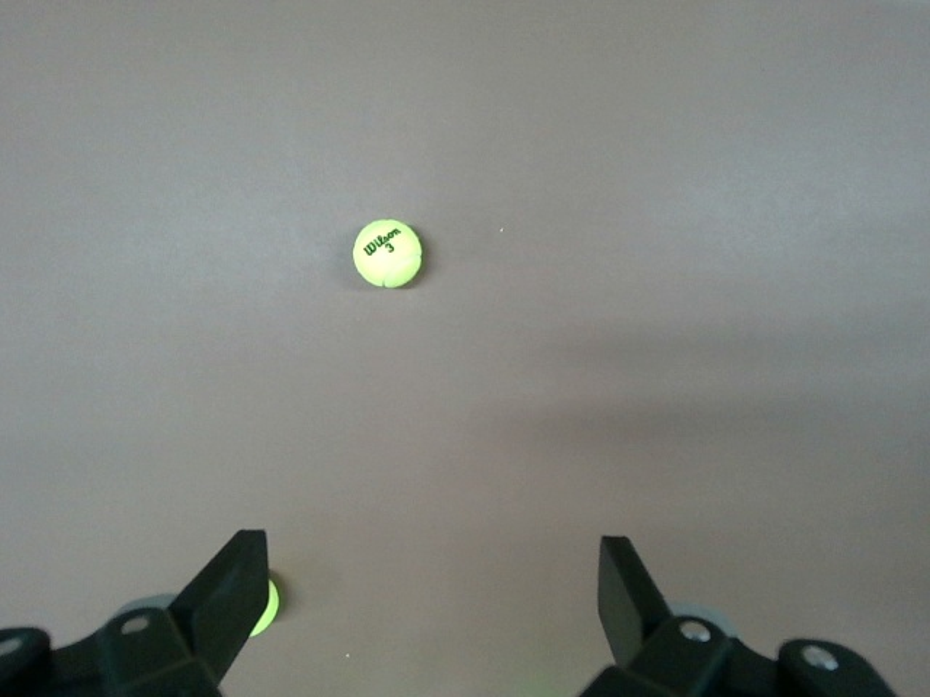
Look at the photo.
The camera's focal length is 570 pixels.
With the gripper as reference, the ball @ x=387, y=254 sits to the left.
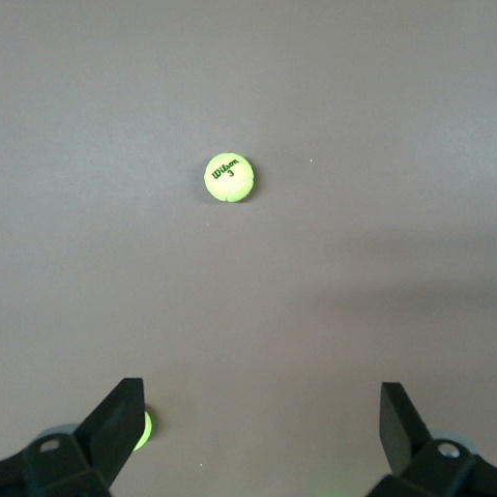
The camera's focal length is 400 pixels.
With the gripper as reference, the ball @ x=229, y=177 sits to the left.
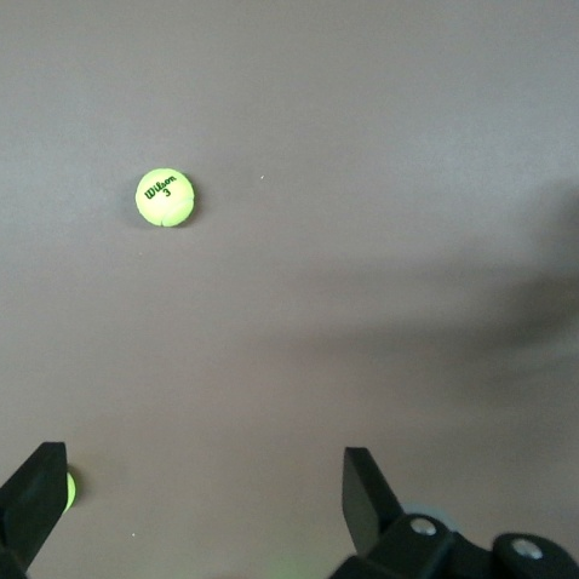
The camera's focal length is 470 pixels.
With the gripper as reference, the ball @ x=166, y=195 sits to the left.
